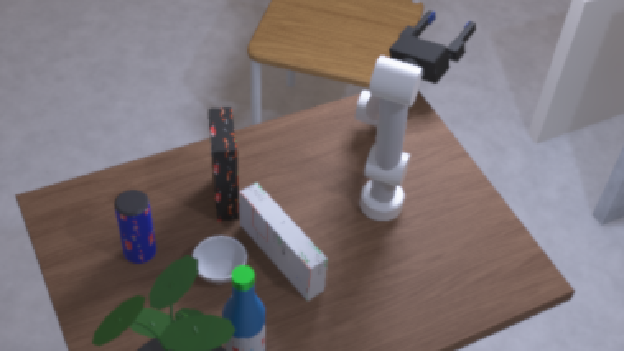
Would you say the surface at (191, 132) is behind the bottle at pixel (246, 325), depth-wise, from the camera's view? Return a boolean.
True
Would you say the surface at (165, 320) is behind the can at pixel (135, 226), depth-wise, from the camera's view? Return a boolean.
False
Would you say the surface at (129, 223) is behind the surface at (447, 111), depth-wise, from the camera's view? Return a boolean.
False
